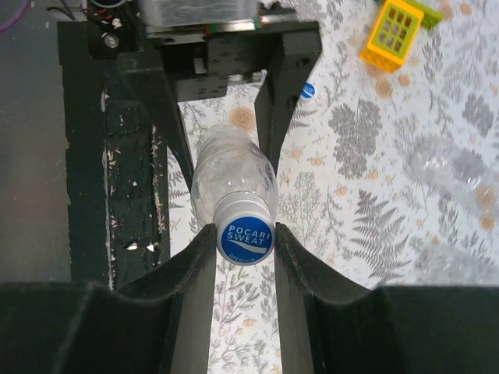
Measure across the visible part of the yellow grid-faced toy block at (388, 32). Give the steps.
Physical size ~ 6.4 cm
Endpoints: (374, 26), (412, 44)
Size in the image = sqrt((412 - 374)**2 + (44 - 26)**2) = 42 px
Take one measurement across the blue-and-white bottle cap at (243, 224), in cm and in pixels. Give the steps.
Physical size ~ 3.6 cm
Endpoints: (243, 192), (243, 265)
Size in the image = 265 - 192 = 73 px
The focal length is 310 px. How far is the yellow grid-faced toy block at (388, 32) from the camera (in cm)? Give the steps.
Distance = focal length * physical size / size in the image = 310 * 6.4 / 42 = 47.2 cm
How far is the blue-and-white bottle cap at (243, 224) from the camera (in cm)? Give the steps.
Distance = focal length * physical size / size in the image = 310 * 3.6 / 73 = 15.3 cm
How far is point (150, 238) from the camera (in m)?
0.454
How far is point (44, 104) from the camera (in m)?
0.439
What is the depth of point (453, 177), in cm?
50.3
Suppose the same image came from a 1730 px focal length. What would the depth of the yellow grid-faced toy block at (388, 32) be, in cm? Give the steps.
Distance = focal length * physical size / size in the image = 1730 * 6.4 / 42 = 263.6 cm
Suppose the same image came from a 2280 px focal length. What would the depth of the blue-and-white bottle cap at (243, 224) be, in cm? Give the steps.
Distance = focal length * physical size / size in the image = 2280 * 3.6 / 73 = 112.4 cm
